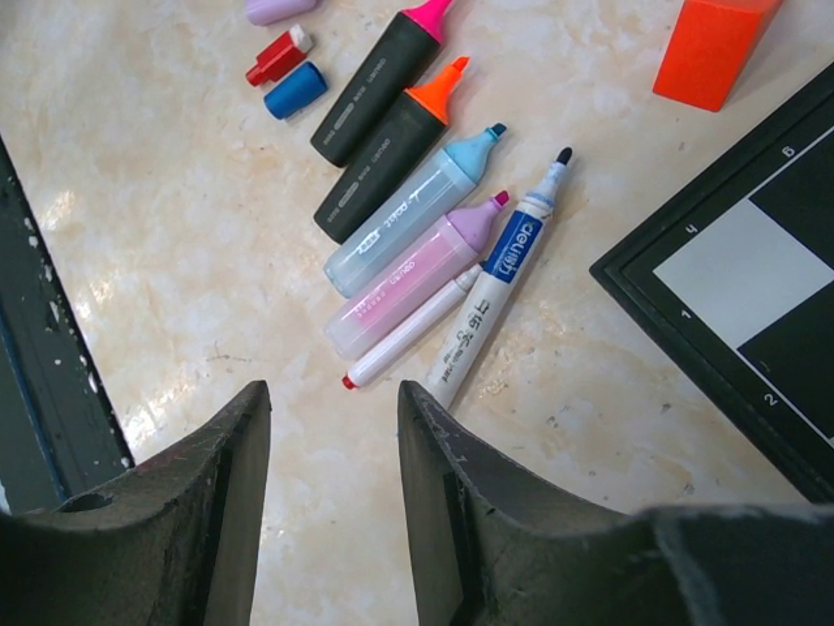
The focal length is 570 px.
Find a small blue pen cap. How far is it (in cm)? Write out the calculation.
Location: (301, 88)
Endpoints: (270, 112), (320, 73)
Apparent size = sqrt((320 - 270)**2 + (112 - 73)**2) = 63 px
Physical size ~ 3.3 cm
Distance = focal length * physical size / apparent size = 570 * 3.3 / 63 = 29.9 cm
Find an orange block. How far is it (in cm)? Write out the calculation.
Location: (708, 59)
Endpoints: (674, 30), (748, 58)
Apparent size = sqrt((748 - 674)**2 + (58 - 30)**2) = 79 px
Physical size ~ 2.6 cm
Distance = focal length * physical size / apparent size = 570 * 2.6 / 79 = 18.8 cm
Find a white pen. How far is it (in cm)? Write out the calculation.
Location: (378, 359)
Endpoints: (347, 386), (480, 267)
Apparent size = sqrt((480 - 347)**2 + (386 - 267)**2) = 178 px
Physical size ~ 8.1 cm
Distance = focal length * physical size / apparent size = 570 * 8.1 / 178 = 25.9 cm
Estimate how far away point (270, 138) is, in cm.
31.0
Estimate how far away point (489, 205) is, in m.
0.237
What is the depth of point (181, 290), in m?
0.335
